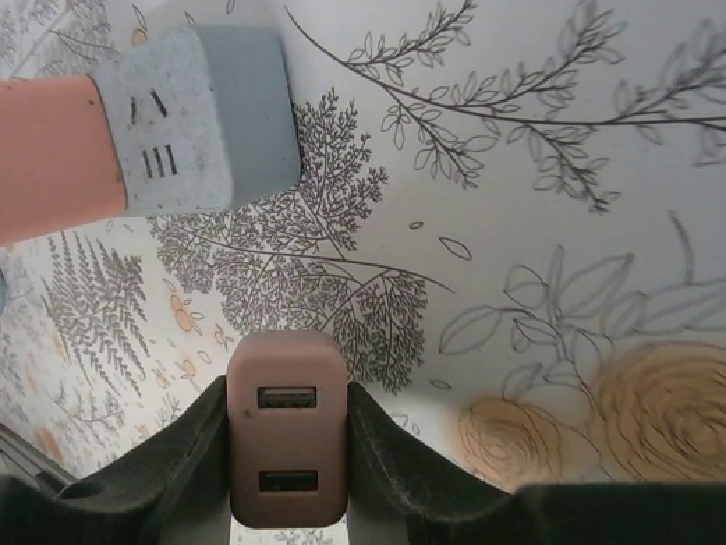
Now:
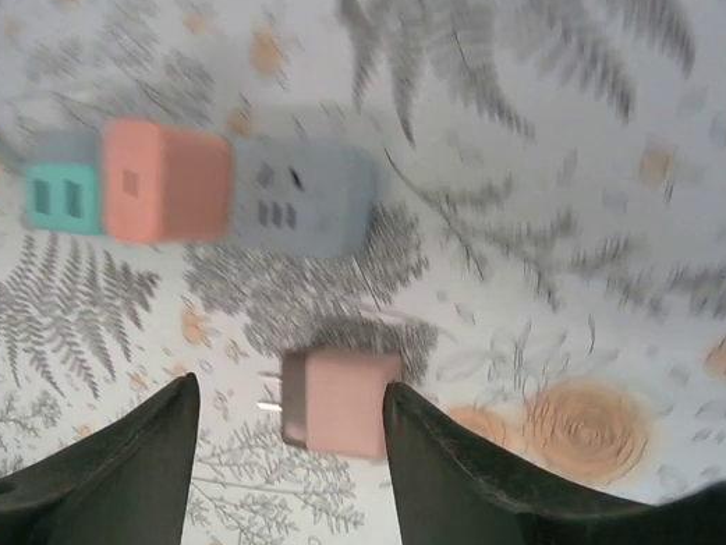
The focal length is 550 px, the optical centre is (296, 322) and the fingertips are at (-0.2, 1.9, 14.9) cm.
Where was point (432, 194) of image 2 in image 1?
[361, 56]
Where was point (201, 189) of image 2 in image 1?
[49, 156]
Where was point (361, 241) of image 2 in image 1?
[296, 164]
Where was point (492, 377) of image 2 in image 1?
[519, 343]
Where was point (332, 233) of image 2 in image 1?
[213, 167]
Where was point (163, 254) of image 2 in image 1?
[134, 231]
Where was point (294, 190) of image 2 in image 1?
[162, 118]
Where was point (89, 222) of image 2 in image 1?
out of view
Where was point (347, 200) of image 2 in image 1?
[217, 111]
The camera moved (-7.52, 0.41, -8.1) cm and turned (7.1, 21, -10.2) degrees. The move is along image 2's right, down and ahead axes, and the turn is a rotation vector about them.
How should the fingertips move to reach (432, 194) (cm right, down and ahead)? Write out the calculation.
Match in image 1: (361, 56)
Lens distortion: small
Corrected for the turn = (361, 56) rotated by (-7.1, -21, 10.2) degrees = (198, 131)
Disparity in x = 198 − 432 = -234 px
Pixels from centre = 198 − 296 = -98 px
Depth = (focal length × move right − pixels from centre × move ahead) / disparity = (550 × (-7.52) − (-98) × (-8.1)) / (-234) = (-4136 − 793.8) / (-234) = -4929.8 / (-234) = 21.1 cm
Right of the camera = (x − centre x) × depth / focal length = (432 − 296) × 21.1 / 550 = 5.2 cm
Down from the camera = (y − centre y) × depth / focal length = (194 − 322) × 21.1 / 550 = -4.9 cm
From the fingertips = (right, down, depth) − fingertips = (5.2, -4.9, 21.1) − (-0.2, 1.9, 14.9) = (5.4, -6.8, 6.2) cm
Between the fingers? no
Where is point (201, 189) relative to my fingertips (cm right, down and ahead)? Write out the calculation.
Match in image 1: (49, 156)
Lens distortion: small
Corrected for the turn = (49, 156) rotated by (-7.1, -21, 10.2) degrees = (-197, 124)
Disparity in x = -197 − 201 = -398 px
Pixels from centre = -197 − 296 = -493 px
Depth = (focal length × move right − pixels from centre × move ahead) / disparity = (550 × (-7.52) − (-493) × (-8.1)) / (-398) = (-4136 − 3993.3) / (-398) = -8129.3 / (-398) = 20.4 cm
Right of the camera = (x − centre x) × depth / focal length = (201 − 296) × 20.4 / 550 = -3.5 cm
Down from the camera = (y − centre y) × depth / focal length = (189 − 322) × 20.4 / 550 = -4.9 cm
From the fingertips = (right, down, depth) − fingertips = (-3.5, -4.9, 20.4) − (-0.2, 1.9, 14.9) = (-3.3, -6.8, 5.5) cm
Between the fingers? no
